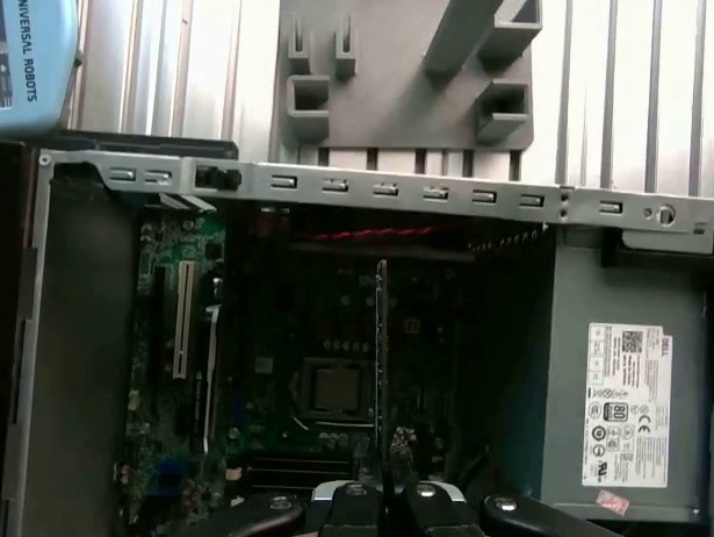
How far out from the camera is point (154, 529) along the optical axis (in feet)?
1.092

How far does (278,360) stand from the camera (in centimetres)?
35.0

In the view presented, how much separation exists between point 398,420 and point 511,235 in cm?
16.7

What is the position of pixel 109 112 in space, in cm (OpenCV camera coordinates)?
(-19.6, -12.4, 36.2)

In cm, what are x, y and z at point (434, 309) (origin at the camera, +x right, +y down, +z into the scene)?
(6.1, 3.2, 36.0)

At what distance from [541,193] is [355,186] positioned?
0.084 meters

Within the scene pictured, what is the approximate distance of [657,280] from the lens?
0.733 feet

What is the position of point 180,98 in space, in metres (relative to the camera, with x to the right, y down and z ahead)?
(-0.141, -0.136, 0.366)

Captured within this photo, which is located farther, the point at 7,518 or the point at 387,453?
the point at 7,518

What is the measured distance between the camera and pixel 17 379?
0.639ft

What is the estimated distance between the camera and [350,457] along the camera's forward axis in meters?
0.347

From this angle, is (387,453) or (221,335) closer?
(387,453)

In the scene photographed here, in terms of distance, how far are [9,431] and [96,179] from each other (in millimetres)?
114

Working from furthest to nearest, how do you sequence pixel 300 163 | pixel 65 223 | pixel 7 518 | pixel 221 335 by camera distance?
1. pixel 300 163
2. pixel 221 335
3. pixel 65 223
4. pixel 7 518

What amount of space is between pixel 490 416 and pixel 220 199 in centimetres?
21.2

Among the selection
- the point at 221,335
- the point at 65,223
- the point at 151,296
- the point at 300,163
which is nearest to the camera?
the point at 65,223

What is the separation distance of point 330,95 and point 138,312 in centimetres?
22.4

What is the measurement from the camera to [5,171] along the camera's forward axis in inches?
7.53

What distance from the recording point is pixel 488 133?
363mm

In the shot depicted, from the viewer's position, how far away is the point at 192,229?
1.148ft

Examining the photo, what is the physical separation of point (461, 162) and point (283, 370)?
0.717 ft

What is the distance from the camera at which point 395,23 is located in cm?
37.3

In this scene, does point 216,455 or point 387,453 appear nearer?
point 387,453
